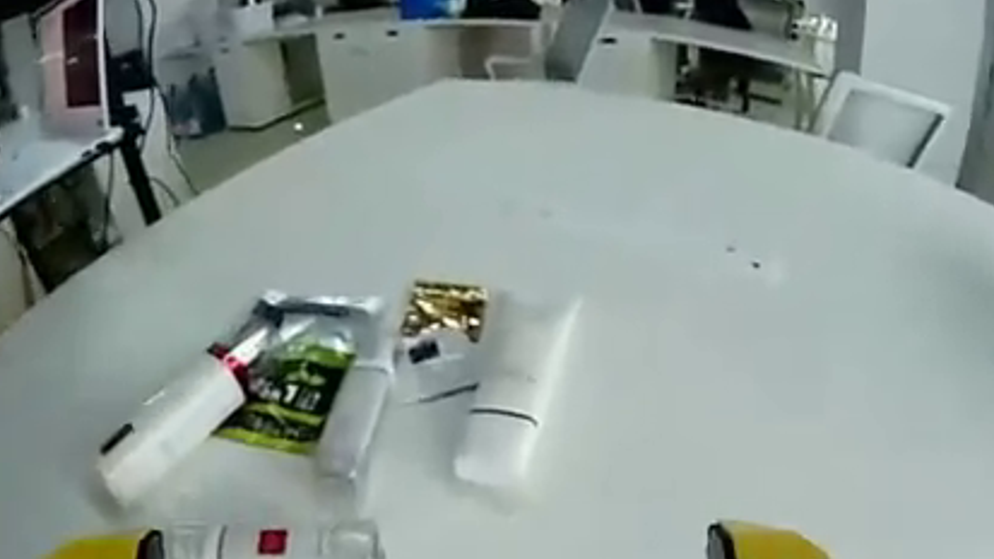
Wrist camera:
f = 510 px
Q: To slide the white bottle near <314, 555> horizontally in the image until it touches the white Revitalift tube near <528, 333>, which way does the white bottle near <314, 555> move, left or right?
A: Right
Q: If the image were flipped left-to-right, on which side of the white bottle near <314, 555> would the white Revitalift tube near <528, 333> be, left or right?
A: Left
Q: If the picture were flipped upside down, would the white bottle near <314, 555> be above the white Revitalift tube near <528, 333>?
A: Yes
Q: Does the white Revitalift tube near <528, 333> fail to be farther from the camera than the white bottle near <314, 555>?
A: No
